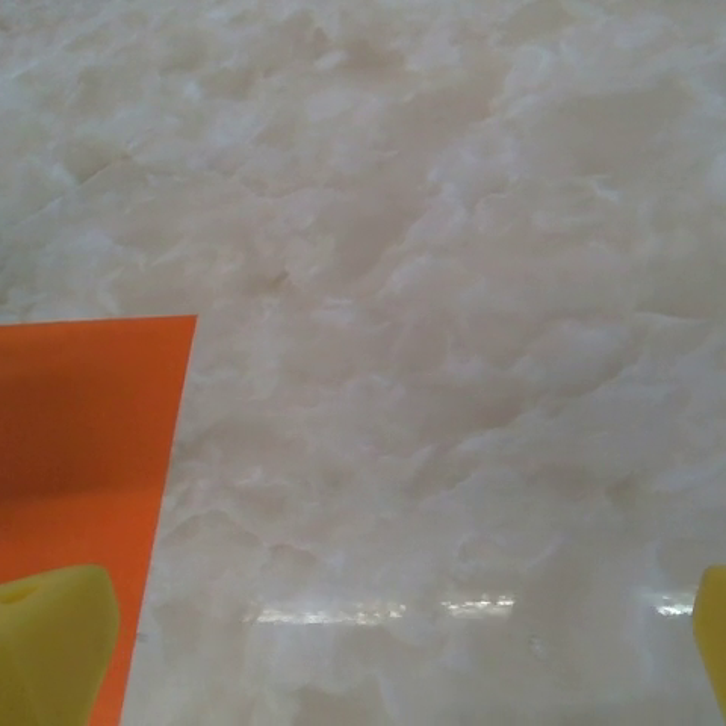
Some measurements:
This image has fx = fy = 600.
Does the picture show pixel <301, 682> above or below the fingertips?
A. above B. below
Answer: B. below
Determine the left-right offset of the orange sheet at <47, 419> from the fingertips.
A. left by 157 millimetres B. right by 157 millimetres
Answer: A. left by 157 millimetres
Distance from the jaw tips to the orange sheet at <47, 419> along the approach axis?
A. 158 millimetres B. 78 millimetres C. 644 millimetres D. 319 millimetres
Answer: A. 158 millimetres
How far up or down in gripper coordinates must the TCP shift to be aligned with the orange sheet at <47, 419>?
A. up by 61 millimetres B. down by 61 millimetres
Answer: B. down by 61 millimetres
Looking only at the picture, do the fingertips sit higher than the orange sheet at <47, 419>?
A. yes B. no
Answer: B. no
